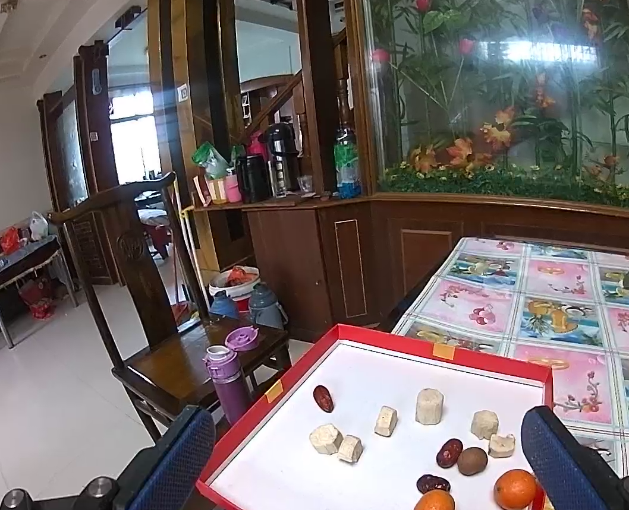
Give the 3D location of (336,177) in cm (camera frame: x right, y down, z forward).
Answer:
(9.8, -36.3, 169.5)

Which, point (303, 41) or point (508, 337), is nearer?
point (508, 337)

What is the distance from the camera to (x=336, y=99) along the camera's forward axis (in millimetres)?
1695

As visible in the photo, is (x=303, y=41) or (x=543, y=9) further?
(x=303, y=41)

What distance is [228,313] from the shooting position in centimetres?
173.3

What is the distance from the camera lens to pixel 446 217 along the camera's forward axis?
4.690 feet

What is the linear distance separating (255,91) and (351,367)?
218.17 inches

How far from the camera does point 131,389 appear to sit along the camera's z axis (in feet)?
2.947

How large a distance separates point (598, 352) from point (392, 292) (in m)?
1.359

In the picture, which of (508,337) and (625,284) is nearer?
(508,337)

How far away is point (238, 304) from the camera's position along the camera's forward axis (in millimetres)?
1838

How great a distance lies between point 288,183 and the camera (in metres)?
1.913

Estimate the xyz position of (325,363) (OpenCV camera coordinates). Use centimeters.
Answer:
(1.1, 12.5, 41.2)

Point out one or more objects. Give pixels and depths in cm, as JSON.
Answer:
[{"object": "red-rimmed white tray", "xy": [432, 354], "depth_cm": 38.3}, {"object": "purple bottle", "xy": [225, 381], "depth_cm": 60.7}, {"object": "wooden chair", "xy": [176, 357], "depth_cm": 99.3}]

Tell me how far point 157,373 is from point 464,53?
1576 millimetres

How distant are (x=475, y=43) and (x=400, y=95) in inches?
16.06

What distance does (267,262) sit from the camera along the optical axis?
1.861 metres

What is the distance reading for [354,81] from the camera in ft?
4.875
